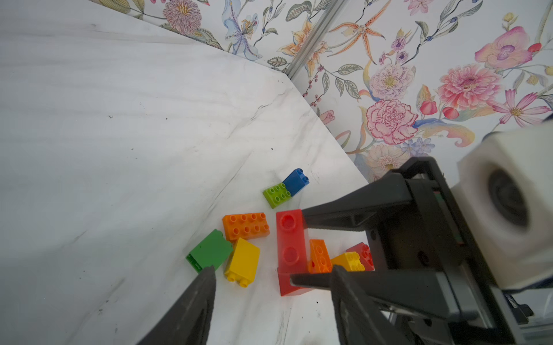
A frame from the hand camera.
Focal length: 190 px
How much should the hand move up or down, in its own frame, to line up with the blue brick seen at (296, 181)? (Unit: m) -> 0.083 m down.
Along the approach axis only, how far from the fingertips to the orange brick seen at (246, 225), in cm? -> 13.6 cm.
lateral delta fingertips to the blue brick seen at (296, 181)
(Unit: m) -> 0.040 m right.
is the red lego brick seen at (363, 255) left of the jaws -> No.
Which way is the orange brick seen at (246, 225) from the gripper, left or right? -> Left.
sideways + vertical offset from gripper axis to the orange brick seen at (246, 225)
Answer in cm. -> 3.6 cm left; 9.3 cm down.
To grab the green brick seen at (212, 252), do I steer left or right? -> Left.
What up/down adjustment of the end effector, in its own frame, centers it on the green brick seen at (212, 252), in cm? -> 8.2 cm down.
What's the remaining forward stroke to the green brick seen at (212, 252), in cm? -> 8.6 cm.
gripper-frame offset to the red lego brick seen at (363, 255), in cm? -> 15.0 cm right; 17.9 cm down; 16.3 cm forward.
